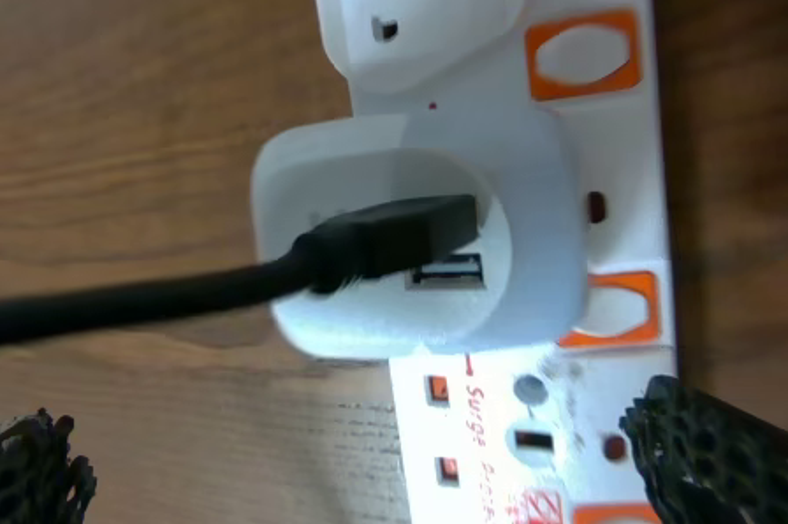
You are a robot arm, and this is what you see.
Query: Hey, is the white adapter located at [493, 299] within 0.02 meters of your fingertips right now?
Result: no
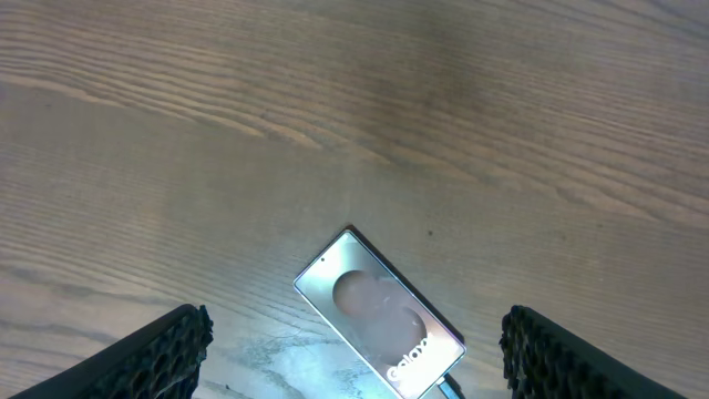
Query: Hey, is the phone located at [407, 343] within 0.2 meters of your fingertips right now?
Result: no
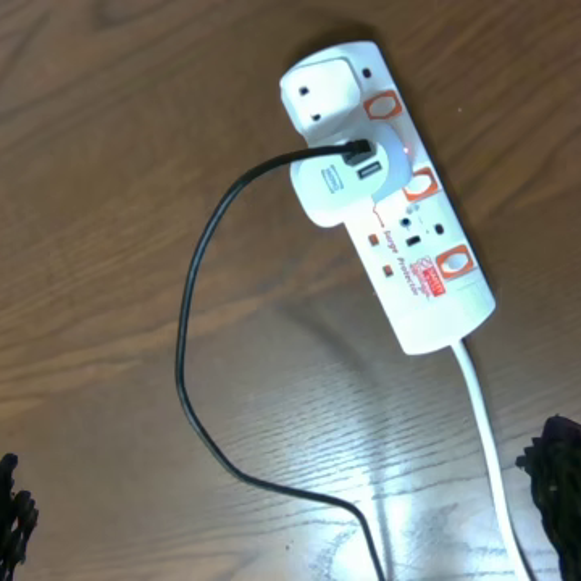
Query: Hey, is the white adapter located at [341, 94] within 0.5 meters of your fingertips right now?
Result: yes
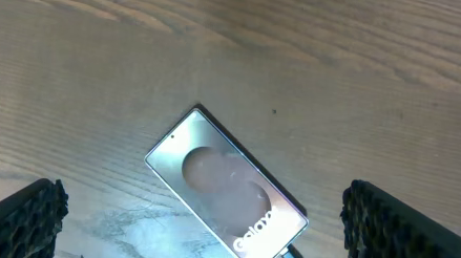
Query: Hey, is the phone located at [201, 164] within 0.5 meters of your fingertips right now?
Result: yes
